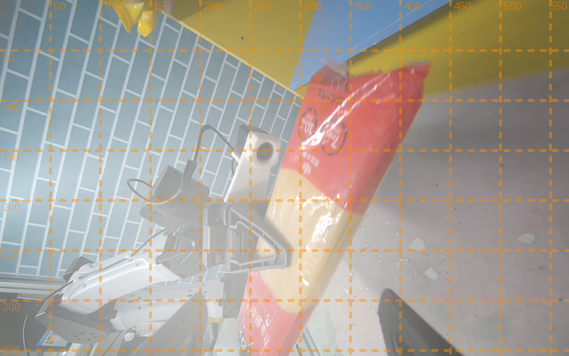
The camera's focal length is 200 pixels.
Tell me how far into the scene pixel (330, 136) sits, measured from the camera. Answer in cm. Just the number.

12.2

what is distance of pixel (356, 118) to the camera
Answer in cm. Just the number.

10.9

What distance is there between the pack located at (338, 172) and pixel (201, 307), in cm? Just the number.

9.3

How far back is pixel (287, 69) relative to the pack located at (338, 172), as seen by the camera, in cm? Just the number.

34.6

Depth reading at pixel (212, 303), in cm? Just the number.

39.2

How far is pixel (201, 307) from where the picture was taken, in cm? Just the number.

8.9

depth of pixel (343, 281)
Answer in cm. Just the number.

36.4

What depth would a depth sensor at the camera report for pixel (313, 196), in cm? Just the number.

13.3

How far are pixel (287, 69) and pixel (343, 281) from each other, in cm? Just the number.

43.6

